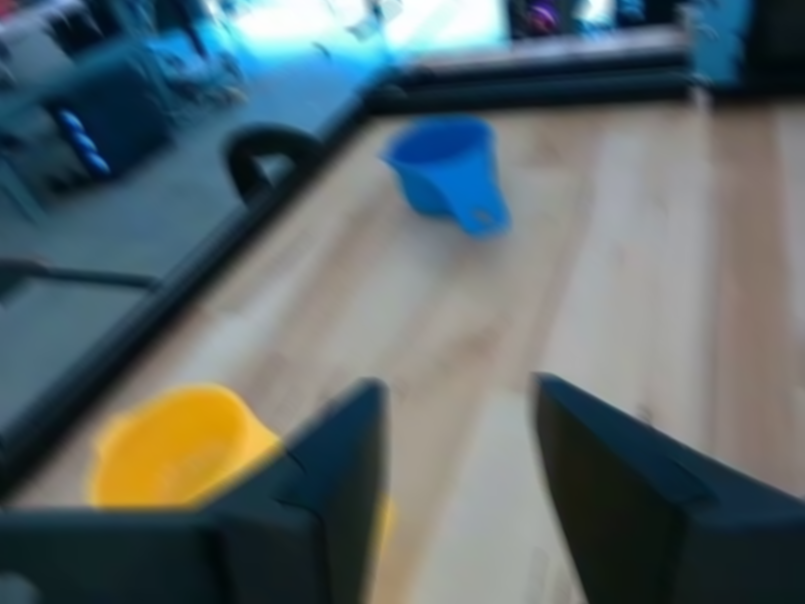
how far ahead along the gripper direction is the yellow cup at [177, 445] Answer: 13.2 cm.
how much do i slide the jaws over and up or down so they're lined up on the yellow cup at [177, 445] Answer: 12.4 cm left, 10.0 cm down.
